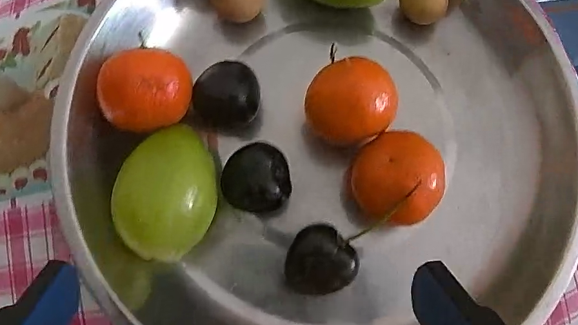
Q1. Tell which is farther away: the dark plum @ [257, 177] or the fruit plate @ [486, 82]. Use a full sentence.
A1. For the dark plum @ [257, 177] versus the fruit plate @ [486, 82], the deeper object is the fruit plate.

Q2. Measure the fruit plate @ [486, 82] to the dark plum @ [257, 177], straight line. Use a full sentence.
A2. The distance separating the fruit plate @ [486, 82] and the dark plum @ [257, 177] is roughly 125 mm.

